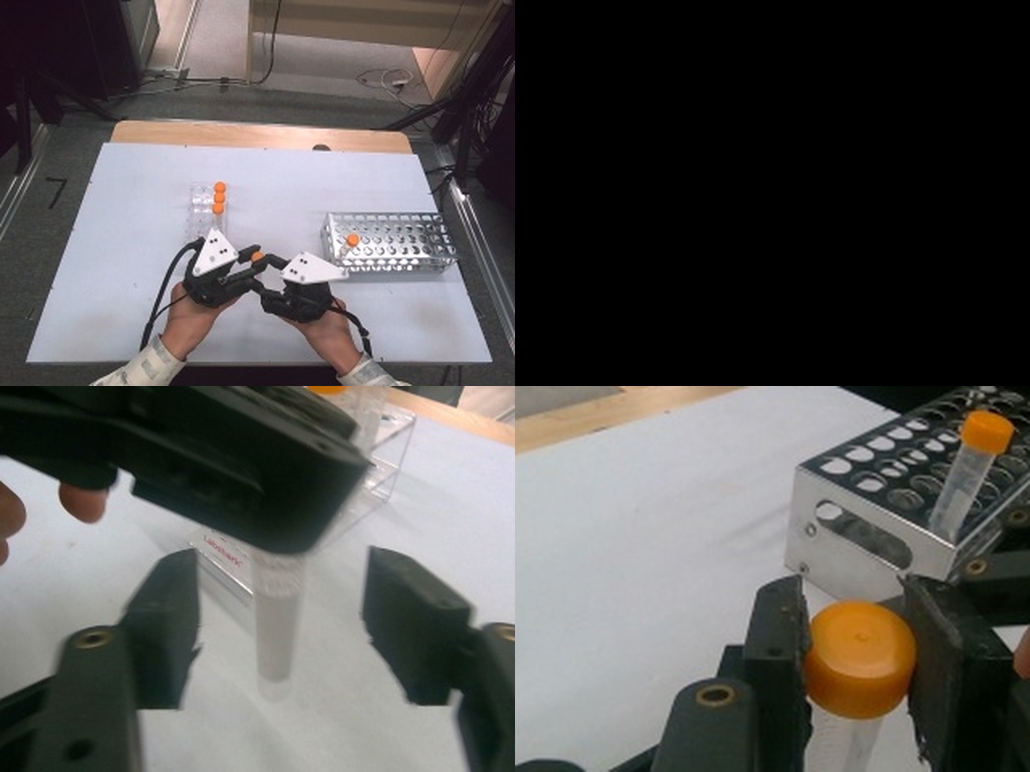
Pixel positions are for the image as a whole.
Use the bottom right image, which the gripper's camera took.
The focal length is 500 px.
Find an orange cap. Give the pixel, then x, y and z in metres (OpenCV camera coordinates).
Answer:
[860, 657], at (0.017, 0.015, 0.092)

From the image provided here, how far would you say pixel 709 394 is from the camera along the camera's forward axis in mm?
585

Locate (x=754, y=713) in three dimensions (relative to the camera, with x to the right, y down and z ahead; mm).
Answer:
(-2, 19, 70)

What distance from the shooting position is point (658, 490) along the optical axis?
391 mm

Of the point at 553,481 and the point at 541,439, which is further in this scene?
the point at 541,439

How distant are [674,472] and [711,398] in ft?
0.503

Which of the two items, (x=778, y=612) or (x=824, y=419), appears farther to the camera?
(x=824, y=419)

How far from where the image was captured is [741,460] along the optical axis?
43.6cm

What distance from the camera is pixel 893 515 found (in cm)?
25.7

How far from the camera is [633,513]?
366 millimetres

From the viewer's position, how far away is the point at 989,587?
125 mm

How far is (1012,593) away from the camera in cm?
12.4

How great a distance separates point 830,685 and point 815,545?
217 millimetres

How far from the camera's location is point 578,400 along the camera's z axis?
2106 millimetres

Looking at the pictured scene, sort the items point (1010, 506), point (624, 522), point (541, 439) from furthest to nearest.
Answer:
point (541, 439) → point (624, 522) → point (1010, 506)

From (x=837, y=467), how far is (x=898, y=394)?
1040 millimetres

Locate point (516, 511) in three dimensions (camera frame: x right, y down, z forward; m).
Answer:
(-0.175, -0.046, 0.356)

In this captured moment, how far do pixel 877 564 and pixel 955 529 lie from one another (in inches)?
1.89
